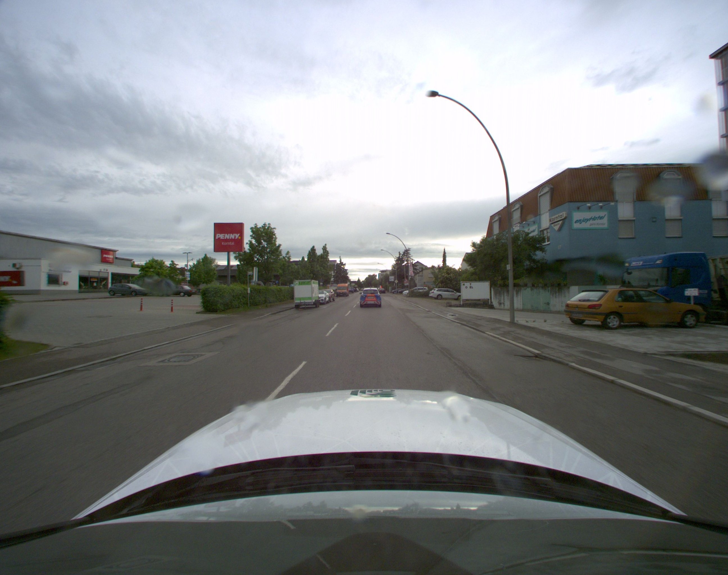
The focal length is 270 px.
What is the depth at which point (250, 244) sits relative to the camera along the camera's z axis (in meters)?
24.9

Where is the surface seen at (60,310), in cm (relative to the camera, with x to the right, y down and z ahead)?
(-1741, 135, 1538)

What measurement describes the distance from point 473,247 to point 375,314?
1979 cm

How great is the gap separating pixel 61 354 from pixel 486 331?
1212 cm

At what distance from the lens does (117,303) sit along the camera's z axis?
21486 millimetres

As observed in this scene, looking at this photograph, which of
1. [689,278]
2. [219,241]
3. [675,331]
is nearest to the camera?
[675,331]

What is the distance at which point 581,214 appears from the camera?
21.8 metres

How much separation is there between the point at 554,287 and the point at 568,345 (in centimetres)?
1781

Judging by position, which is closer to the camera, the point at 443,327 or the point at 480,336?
the point at 480,336

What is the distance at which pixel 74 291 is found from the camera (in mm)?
36089

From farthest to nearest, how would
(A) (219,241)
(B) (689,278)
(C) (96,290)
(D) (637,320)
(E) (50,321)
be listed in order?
(C) (96,290) > (A) (219,241) > (B) (689,278) > (E) (50,321) > (D) (637,320)

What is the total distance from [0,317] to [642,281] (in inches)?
1004

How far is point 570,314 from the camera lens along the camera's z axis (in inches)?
408

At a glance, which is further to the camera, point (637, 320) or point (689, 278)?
point (689, 278)

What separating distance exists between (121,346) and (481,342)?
33.9 ft

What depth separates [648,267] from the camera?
13.5m

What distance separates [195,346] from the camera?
778 centimetres

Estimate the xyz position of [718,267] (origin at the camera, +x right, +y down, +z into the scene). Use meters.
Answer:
(17.68, -0.94, 13.80)

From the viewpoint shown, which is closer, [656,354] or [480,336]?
[656,354]

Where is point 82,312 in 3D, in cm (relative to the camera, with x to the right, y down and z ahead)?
(-1496, 140, 1423)

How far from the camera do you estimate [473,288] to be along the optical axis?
866 inches

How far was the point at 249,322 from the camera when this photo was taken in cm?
1354

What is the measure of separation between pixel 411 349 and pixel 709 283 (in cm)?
1580
